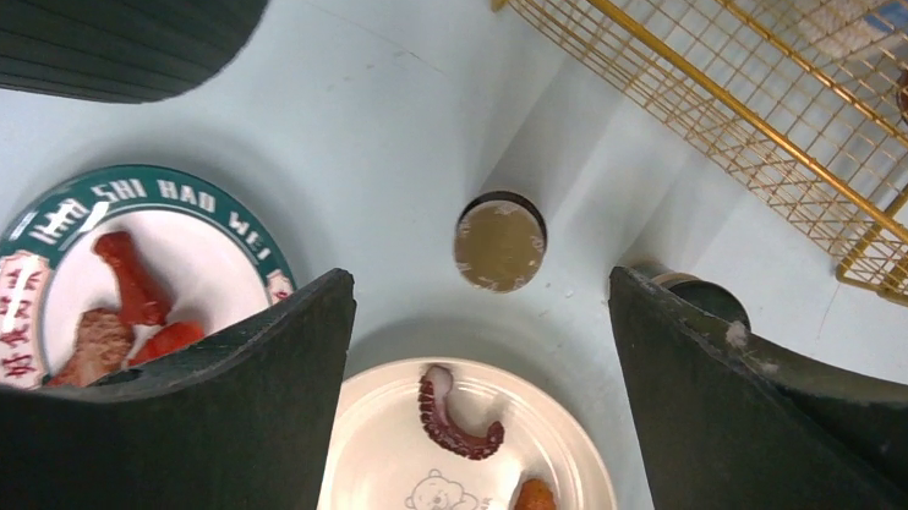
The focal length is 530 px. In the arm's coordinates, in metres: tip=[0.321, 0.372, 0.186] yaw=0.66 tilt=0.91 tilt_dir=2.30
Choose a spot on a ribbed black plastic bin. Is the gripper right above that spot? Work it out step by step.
Ribbed black plastic bin: pixel (113, 9)
Spot straight below the gripper: (484, 275)
Error right in the image ≈ -0.156 m
Error up in the image ≈ 0.104 m
Image right, in the arm's axes = (cos(yaw), sin(yaw)) = (cos(0.66), sin(0.66)) = (0.790, 0.613)
Image up, in the arm's axes = (-sin(yaw), cos(yaw)) = (-0.613, 0.790)
Move = error right * image right + error up * image up = -0.156 * (0.790, 0.613) + 0.104 * (-0.613, 0.790) = (-0.187, -0.013) m
Target = tip + move = (0.321, 0.372) + (-0.187, -0.013) = (0.134, 0.359) m
Length of the move = sqrt((-0.187)^2 + (-0.013)^2) = 0.187 m
Lined up (within 0.02 m)? 0.187 >= 0.02, so no
